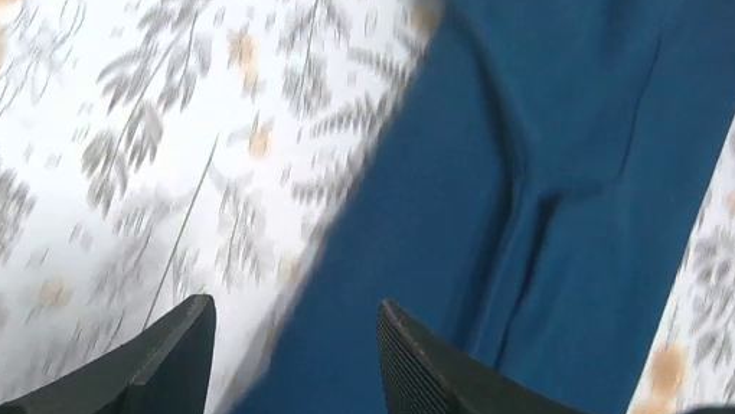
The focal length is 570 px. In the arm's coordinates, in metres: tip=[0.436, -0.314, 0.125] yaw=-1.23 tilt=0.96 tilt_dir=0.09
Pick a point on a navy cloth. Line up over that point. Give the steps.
Navy cloth: at (523, 208)
Spot straight below the gripper: (214, 291)
Offset right in the image ≈ 0.150 m
Offset up in the image ≈ 0.039 m
Image right, in the arm's axes = (cos(yaw), sin(yaw)) = (cos(-1.23), sin(-1.23)) = (0.334, -0.942)
Image up, in the arm's axes = (-sin(yaw), cos(yaw)) = (0.942, 0.334)
Move = offset right × image right + offset up × image up = 0.150 × (0.334, -0.942) + 0.039 × (0.942, 0.334) = (0.087, -0.128) m
Goal = tip + move = (0.436, -0.314) + (0.087, -0.128) = (0.523, -0.442) m
Distance to move = √(0.087² + (-0.128)²) = 0.155 m
Lined up already (within 0.02 m)? 0.155 ≥ 0.02, so no
